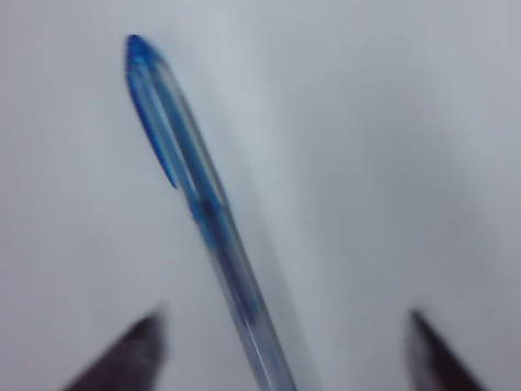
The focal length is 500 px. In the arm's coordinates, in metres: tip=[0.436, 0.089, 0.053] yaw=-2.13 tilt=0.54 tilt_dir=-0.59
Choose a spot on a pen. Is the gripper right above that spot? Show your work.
Pen: pixel (158, 99)
Going straight down, the gripper lands at: (297, 222)
Gap right in the image ≈ -0.051 m
Gap up in the image ≈ 0.044 m
Image right, in the arm's axes = (cos(yaw), sin(yaw)) = (cos(-2.13), sin(-2.13)) = (-0.531, -0.848)
Image up, in the arm's axes = (-sin(yaw), cos(yaw)) = (0.848, -0.531)
Move = gap right × image right + gap up × image up = -0.051 × (-0.531, -0.848) + 0.044 × (0.848, -0.531) = (0.064, 0.020) m
Target = tip + move = (0.436, 0.089) + (0.064, 0.020) = (0.500, 0.109) m
Length of the move = √(0.064² + 0.020²) = 0.067 m
Lined up (within 0.02 m)? 0.067 ≥ 0.02, so no
